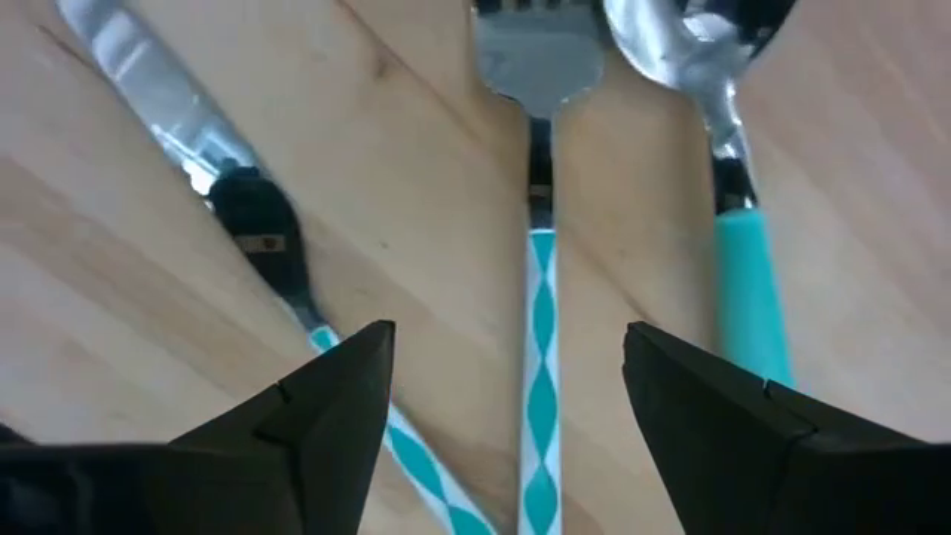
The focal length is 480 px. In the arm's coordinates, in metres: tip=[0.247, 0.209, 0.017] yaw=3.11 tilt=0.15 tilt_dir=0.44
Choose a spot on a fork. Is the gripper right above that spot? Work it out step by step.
Fork: at (538, 297)
Going straight down, the gripper lands at: (525, 297)
Error right in the picture ≈ 0.004 m
Error up in the picture ≈ 0.000 m
Picture right, in the arm's axes = (cos(yaw), sin(yaw)) = (cos(3.11), sin(3.11)) = (-1.000, 0.032)
Picture up, in the arm's axes = (-sin(yaw), cos(yaw)) = (-0.032, -1.000)
Move = error right × picture right + error up × picture up = 0.004 × (-1.000, 0.032) + 0.000 × (-0.032, -1.000) = (-0.004, 0.000) m
New position = tip + move = (0.247, 0.209) + (-0.004, 0.000) = (0.243, 0.209) m
Distance to move = √((-0.004)² + 0.000²) = 0.004 m
Lined up (within 0.02 m)? 0.004 < 0.02, so yes
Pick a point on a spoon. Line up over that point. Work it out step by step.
Spoon: at (728, 164)
Going straight down, the gripper lands at: (525, 297)
Error right in the picture ≈ 0.047 m
Error up in the picture ≈ 0.036 m
Picture right, in the arm's axes = (cos(yaw), sin(yaw)) = (cos(3.11), sin(3.11)) = (-1.000, 0.032)
Picture up, in the arm's axes = (-sin(yaw), cos(yaw)) = (-0.032, -1.000)
Move = error right × picture right + error up × picture up = 0.047 × (-1.000, 0.032) + 0.036 × (-0.032, -1.000) = (-0.048, -0.034) m
New position = tip + move = (0.247, 0.209) + (-0.048, -0.034) = (0.199, 0.175) m
Distance to move = √((-0.048)² + (-0.034)²) = 0.059 m
Already lined up (within 0.02 m)? 0.059 ≥ 0.02, so no
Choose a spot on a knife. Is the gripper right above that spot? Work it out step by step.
Knife: at (223, 164)
Going straight down, the gripper lands at: (525, 297)
Error right in the picture ≈ -0.080 m
Error up in the picture ≈ 0.034 m
Picture right, in the arm's axes = (cos(yaw), sin(yaw)) = (cos(3.11), sin(3.11)) = (-1.000, 0.032)
Picture up, in the arm's axes = (-sin(yaw), cos(yaw)) = (-0.032, -1.000)
Move = error right × picture right + error up × picture up = -0.080 × (-1.000, 0.032) + 0.034 × (-0.032, -1.000) = (0.079, -0.037) m
New position = tip + move = (0.247, 0.209) + (0.079, -0.037) = (0.326, 0.172) m
Distance to move = √(0.079² + (-0.037)²) = 0.087 m
Lined up (within 0.02 m)? 0.087 ≥ 0.02, so no
